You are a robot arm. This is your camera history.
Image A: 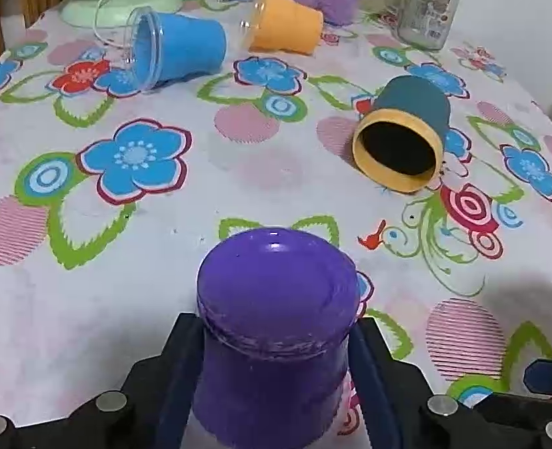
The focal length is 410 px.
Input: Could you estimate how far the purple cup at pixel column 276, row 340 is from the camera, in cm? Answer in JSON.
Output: {"result_cm": 11.2}
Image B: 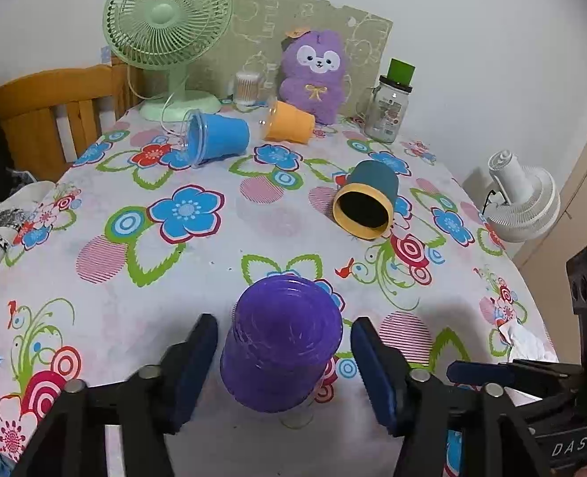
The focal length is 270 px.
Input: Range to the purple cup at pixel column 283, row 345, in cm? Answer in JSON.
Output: {"result_cm": 11.5}
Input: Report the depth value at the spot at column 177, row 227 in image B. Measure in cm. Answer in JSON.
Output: {"result_cm": 26.0}
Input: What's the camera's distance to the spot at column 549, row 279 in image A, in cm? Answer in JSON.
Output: {"result_cm": 26.0}
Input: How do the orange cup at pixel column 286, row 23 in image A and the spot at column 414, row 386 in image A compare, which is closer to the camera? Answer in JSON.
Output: {"result": "spot at column 414, row 386 in image A"}
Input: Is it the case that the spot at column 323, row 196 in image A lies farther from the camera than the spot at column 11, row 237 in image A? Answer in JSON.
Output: {"result": true}
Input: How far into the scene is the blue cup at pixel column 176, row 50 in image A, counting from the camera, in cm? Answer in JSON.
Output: {"result_cm": 32.5}
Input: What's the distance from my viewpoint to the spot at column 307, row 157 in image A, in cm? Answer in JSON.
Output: {"result_cm": 31.1}
